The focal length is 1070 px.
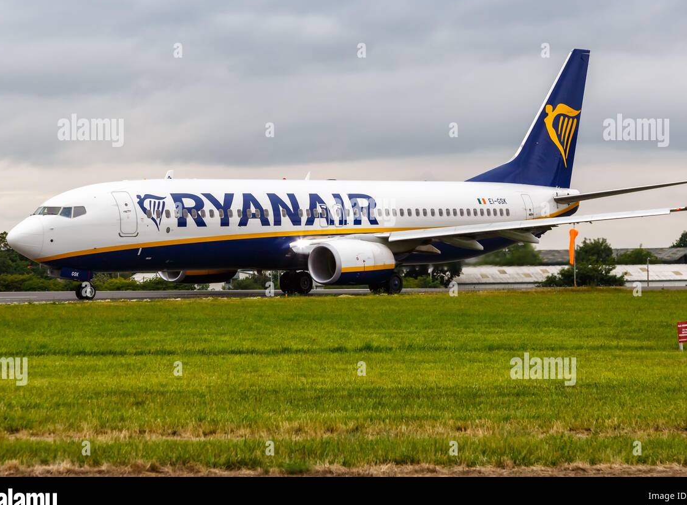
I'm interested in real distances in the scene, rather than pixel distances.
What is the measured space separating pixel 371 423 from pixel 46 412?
12.6 ft

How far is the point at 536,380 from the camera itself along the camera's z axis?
50.7ft

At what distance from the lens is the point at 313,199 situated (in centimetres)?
4107

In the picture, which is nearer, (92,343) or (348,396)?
(348,396)

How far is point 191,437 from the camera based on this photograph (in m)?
11.1

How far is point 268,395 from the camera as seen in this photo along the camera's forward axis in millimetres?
13920

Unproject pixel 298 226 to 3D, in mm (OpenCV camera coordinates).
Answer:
(-1695, -992, 40183)

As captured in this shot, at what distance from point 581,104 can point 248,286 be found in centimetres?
2138

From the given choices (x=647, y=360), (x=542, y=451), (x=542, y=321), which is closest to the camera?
(x=542, y=451)

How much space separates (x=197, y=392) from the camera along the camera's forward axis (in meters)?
14.1

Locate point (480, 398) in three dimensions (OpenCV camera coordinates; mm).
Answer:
(1765, 1879, 13738)

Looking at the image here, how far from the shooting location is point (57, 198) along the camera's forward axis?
35.6m

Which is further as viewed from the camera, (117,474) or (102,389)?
(102,389)

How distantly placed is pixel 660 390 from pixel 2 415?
28.0 feet

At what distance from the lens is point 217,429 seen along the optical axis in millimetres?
11544

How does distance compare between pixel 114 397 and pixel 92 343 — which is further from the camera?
pixel 92 343

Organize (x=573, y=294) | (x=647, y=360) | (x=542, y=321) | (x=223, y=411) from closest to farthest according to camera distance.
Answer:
(x=223, y=411), (x=647, y=360), (x=542, y=321), (x=573, y=294)

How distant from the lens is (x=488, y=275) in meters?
56.2

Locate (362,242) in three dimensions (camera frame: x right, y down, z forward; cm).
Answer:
(72, -36, 3959)

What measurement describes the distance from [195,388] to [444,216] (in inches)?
1283

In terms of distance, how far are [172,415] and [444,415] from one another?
10.3ft

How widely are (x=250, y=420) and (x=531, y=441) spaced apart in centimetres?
320

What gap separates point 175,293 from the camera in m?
43.3
